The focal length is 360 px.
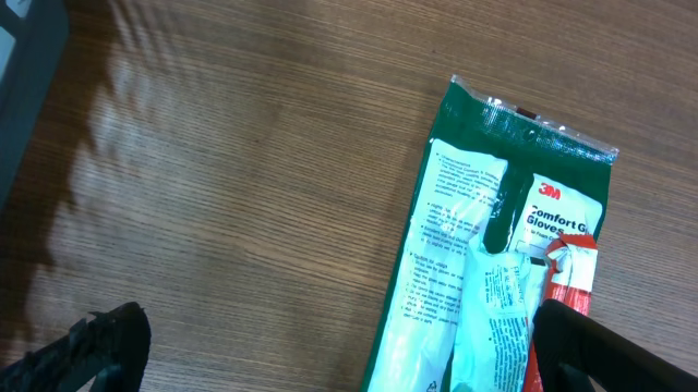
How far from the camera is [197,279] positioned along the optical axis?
21.2 cm

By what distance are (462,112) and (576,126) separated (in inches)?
3.81

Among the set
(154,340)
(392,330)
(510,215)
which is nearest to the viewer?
(154,340)

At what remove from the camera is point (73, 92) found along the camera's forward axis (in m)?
0.215

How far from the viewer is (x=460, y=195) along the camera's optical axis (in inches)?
8.98

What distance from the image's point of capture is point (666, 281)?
258mm

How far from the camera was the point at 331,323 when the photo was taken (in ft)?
0.721

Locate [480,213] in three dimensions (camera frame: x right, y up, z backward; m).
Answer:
(0.084, -0.011, -0.228)

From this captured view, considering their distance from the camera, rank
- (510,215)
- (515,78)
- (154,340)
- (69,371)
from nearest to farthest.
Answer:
(69,371)
(154,340)
(510,215)
(515,78)

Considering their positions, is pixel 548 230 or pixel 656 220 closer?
pixel 548 230

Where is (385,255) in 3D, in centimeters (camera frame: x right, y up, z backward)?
(2.3, -3.8, -23.0)

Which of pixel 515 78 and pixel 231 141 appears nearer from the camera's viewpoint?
pixel 231 141

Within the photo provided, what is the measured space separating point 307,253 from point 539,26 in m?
0.246

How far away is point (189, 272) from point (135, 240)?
37mm

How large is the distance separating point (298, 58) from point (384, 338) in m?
0.188

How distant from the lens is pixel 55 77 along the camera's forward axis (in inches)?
8.47

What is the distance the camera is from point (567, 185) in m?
0.240

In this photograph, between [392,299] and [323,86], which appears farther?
[323,86]

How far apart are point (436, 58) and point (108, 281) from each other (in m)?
0.258

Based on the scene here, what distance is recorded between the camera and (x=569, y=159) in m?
0.245

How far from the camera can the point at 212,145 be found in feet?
0.732

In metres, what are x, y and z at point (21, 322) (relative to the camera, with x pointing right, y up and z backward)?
(-0.183, -0.070, -0.195)

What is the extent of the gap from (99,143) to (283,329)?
159mm
